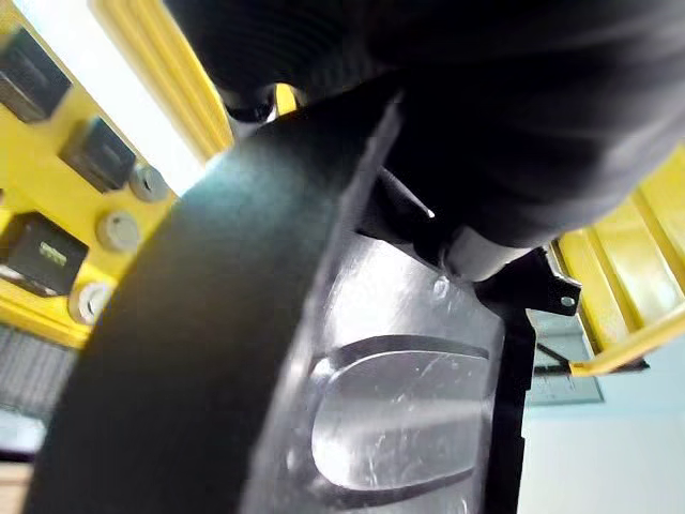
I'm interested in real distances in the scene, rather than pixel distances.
> I'd like to know the distance between point column 285, row 286 and point column 155, row 356.
3 centimetres
> Which is farther out, point column 255, row 362 or point column 496, row 232?
point column 496, row 232
> Please tell me the depth of point column 529, row 163 as seen from the camera.
6 centimetres
> Give me the depth of point column 155, row 356.
7 centimetres
> What distance separates point column 285, row 286 from the camera?
6 centimetres
> i need the depth for point column 237, row 353
7 centimetres
> How far is point column 161, row 378 from me, looking through this camera?
7 centimetres
> Give me the direct distance from point column 529, row 163 to point column 255, row 362.
6 centimetres
